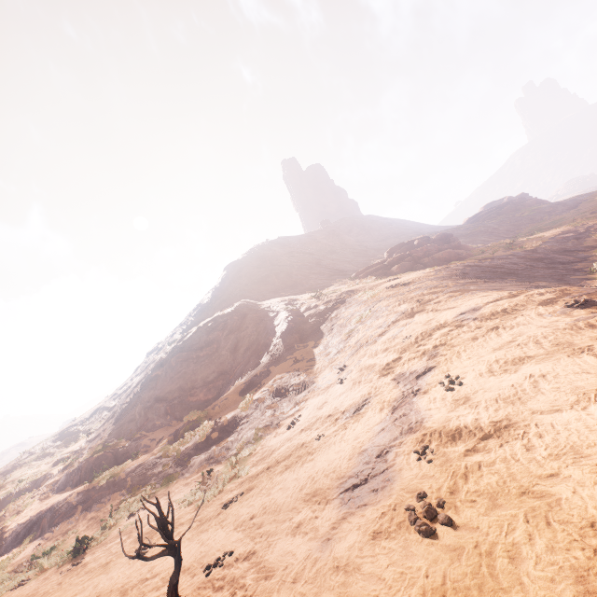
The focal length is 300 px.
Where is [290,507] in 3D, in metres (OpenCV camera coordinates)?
(-0.18, 4.83, 6.88)

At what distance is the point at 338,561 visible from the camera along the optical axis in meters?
4.57

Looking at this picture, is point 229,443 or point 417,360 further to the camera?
point 229,443

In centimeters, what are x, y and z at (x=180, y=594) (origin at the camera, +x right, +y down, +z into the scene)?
(-227, 571, 575)

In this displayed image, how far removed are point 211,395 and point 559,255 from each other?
28.6 meters

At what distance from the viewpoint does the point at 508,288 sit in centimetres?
1396

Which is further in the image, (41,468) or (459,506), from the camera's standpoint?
(41,468)

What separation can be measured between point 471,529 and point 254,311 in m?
24.8

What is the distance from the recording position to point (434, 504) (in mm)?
4688

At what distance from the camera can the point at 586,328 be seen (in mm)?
7516

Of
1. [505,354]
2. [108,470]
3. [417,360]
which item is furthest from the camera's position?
[108,470]

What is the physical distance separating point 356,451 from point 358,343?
8089 mm

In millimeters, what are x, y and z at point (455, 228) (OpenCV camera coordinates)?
(30755, -13780, 58406)

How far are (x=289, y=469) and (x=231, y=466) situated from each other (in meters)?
4.50

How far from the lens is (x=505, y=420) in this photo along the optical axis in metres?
5.71

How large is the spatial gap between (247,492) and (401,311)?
34.9 feet

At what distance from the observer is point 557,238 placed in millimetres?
26562

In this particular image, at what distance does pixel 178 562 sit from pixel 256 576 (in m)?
1.54

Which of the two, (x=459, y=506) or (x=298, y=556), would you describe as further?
(x=298, y=556)

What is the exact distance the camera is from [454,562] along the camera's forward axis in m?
3.63

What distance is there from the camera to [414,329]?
1277 cm

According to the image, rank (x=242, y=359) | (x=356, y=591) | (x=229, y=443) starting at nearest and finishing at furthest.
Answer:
(x=356, y=591) < (x=229, y=443) < (x=242, y=359)

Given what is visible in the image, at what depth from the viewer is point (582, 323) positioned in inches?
308
